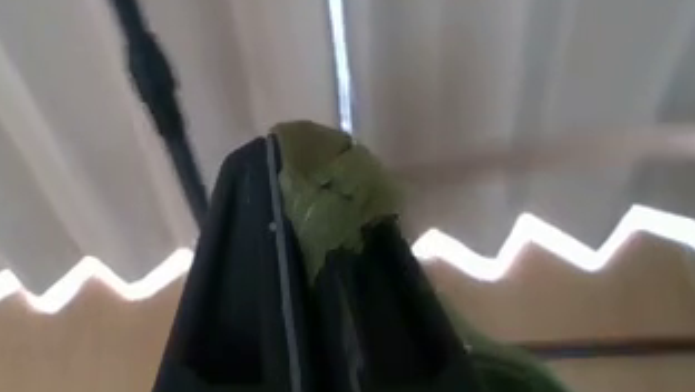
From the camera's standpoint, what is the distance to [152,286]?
53.25 inches

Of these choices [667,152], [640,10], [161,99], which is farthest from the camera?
[667,152]

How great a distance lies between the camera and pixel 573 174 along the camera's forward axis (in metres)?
1.129

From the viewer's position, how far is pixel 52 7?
795 millimetres

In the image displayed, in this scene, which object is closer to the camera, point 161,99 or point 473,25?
point 161,99

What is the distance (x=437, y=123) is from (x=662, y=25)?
28.4cm

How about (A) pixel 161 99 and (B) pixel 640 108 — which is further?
(B) pixel 640 108

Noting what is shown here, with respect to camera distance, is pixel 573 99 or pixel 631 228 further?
pixel 631 228

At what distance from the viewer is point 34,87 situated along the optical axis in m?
0.878

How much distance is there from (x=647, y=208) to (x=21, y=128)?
3.141 ft

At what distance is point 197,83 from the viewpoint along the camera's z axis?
91.4 centimetres

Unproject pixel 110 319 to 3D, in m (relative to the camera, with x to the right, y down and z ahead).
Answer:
(-0.452, 0.234, 1.330)

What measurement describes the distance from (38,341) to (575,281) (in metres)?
0.971

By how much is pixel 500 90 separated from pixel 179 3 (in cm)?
42.0

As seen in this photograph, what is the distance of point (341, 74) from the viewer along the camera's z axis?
907 mm

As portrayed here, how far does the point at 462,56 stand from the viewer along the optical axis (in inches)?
35.91

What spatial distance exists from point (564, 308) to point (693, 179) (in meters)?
0.283

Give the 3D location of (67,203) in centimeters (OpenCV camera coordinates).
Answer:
(-45.5, 1.2, 112.9)

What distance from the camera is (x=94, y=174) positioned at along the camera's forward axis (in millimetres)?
1045

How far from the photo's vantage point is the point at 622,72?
3.112ft

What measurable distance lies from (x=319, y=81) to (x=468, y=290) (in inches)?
21.21

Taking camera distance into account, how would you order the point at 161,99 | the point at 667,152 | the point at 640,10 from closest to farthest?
1. the point at 161,99
2. the point at 640,10
3. the point at 667,152

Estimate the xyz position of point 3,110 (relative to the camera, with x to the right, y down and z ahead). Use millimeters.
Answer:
(-478, -120, 949)
